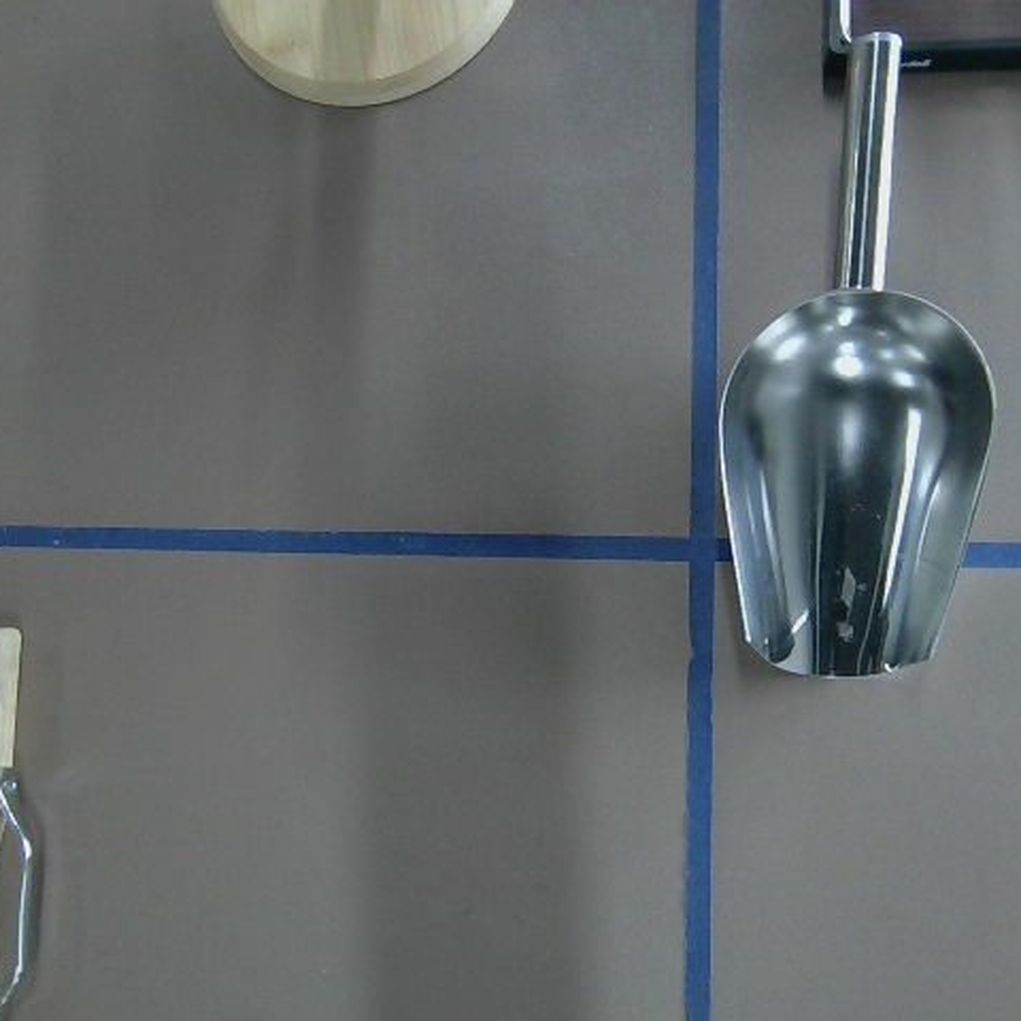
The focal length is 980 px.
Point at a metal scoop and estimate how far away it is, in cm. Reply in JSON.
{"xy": [858, 403], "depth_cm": 36.9}
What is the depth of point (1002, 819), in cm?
37.7
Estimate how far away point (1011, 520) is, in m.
0.389
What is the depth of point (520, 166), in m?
0.436
